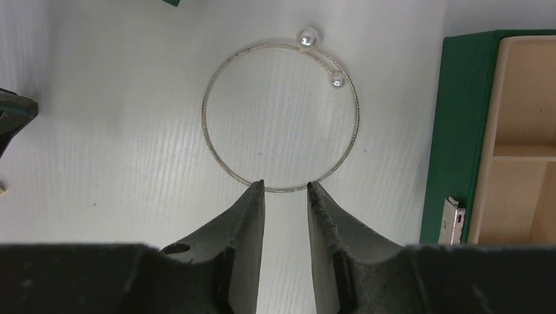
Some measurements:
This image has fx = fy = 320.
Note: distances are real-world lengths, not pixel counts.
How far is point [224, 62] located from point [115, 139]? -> 10.0 cm
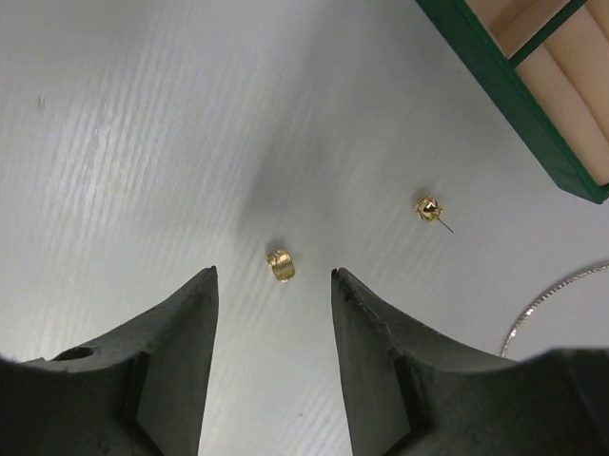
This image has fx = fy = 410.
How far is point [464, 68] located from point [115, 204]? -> 14.5 cm
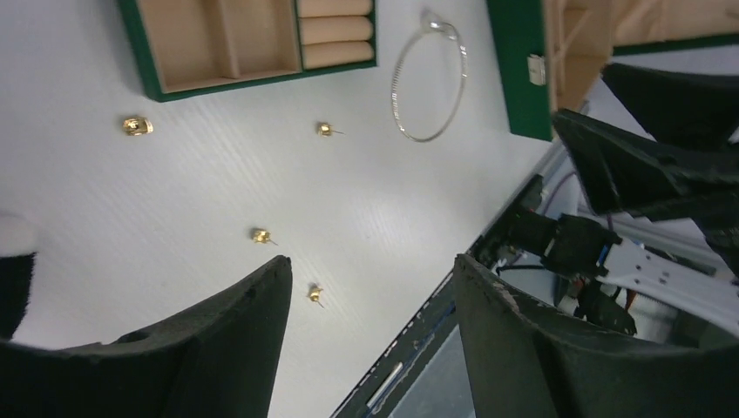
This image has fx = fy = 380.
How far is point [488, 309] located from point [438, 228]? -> 36.9 cm
